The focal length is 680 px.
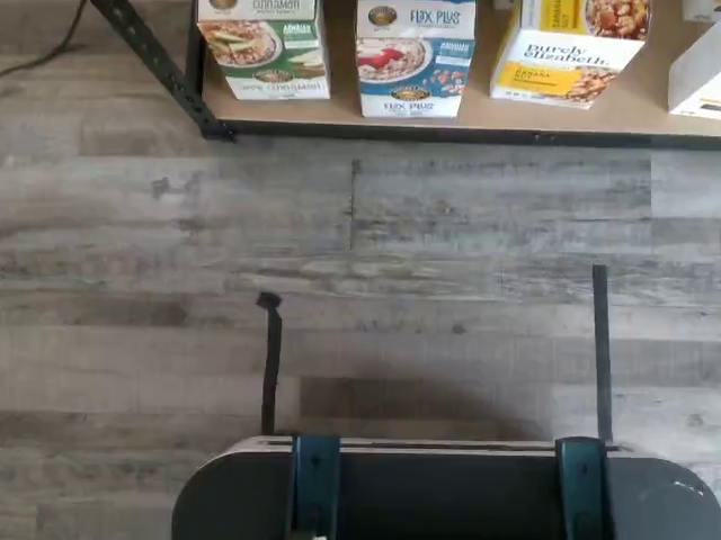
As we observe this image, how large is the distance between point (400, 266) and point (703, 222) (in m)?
0.427

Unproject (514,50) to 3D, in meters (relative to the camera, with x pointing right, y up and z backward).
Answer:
(0.159, 0.256, -0.751)

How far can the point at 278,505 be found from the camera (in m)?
0.610

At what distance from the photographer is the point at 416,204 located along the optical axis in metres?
0.969

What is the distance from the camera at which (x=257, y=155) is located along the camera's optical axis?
38.88 inches

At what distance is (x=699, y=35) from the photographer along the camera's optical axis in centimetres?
90.9

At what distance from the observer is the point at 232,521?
61.2 centimetres

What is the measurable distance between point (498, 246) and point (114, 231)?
0.552 metres

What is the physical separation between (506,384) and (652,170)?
14.41 inches

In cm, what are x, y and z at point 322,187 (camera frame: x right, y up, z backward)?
(-6.8, 13.7, -97.8)

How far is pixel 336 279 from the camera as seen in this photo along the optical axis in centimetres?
96.5

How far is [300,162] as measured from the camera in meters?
0.984

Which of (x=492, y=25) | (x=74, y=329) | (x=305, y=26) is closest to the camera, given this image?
(x=305, y=26)

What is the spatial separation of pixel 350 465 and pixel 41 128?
72.2 cm

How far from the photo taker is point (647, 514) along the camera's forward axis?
607 mm

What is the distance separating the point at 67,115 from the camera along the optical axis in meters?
1.006

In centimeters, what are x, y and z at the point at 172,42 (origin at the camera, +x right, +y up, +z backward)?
(-29.0, 35.4, -100.7)

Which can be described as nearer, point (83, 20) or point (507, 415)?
point (507, 415)

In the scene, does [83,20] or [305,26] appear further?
[83,20]

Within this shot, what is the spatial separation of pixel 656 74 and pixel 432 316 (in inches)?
17.27

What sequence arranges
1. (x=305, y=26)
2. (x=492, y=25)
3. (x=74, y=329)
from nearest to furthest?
1. (x=305, y=26)
2. (x=492, y=25)
3. (x=74, y=329)

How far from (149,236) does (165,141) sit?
0.467ft

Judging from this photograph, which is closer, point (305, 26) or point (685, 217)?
point (305, 26)
